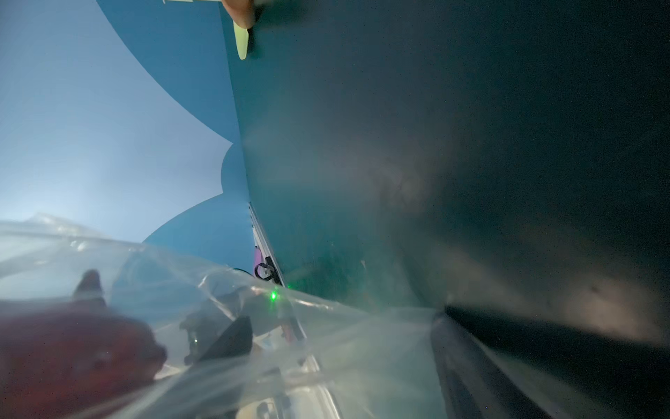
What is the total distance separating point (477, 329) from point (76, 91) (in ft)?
2.197

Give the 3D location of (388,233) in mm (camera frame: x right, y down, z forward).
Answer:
(25, 14, 109)

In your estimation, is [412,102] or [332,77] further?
[332,77]

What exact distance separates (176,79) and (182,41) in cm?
6.9

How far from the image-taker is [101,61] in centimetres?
43.0

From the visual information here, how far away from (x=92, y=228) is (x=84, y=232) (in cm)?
1.8

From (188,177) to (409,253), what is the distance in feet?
2.017

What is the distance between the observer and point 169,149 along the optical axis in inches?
20.90

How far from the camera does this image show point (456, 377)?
0.224 ft

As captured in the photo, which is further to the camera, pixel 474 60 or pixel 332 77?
pixel 332 77

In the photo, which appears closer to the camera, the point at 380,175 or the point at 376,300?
the point at 380,175

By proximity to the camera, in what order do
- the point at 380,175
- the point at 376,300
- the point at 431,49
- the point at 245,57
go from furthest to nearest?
the point at 245,57, the point at 376,300, the point at 380,175, the point at 431,49

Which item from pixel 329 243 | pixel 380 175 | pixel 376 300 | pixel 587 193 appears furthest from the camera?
pixel 329 243

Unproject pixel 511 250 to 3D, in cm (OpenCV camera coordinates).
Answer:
(4.8, 1.3, 6.4)

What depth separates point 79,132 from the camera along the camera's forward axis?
452mm

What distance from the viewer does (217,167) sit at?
590 mm

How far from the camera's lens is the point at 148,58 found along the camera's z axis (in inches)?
17.98

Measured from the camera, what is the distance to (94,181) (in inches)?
19.41

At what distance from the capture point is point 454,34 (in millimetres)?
64

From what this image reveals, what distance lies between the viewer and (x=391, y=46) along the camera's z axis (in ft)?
0.276

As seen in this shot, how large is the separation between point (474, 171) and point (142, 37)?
2.024 ft

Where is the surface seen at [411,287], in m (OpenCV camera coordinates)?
(0.034, 0.036, 0.103)
